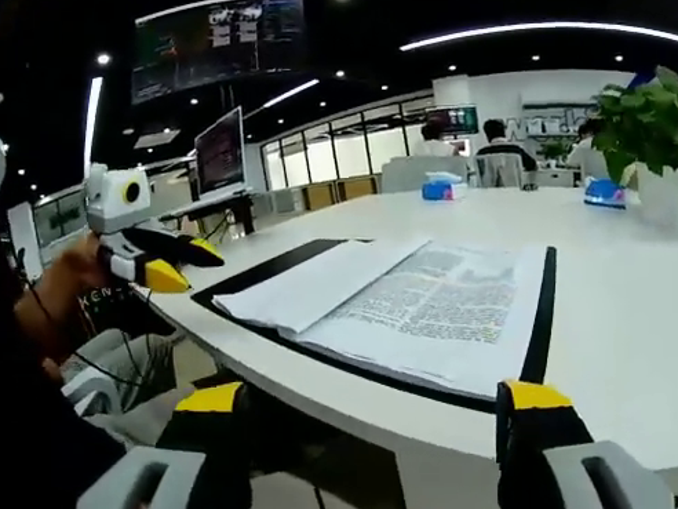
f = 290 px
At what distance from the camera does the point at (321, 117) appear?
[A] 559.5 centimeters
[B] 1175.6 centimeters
A
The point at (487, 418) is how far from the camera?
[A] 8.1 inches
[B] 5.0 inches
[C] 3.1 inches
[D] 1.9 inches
B
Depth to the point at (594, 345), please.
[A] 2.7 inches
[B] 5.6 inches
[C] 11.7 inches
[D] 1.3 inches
B
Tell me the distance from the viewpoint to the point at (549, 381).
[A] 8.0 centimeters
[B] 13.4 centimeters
B
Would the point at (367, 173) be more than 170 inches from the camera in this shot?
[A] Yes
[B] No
A
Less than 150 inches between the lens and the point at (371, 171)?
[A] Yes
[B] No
B
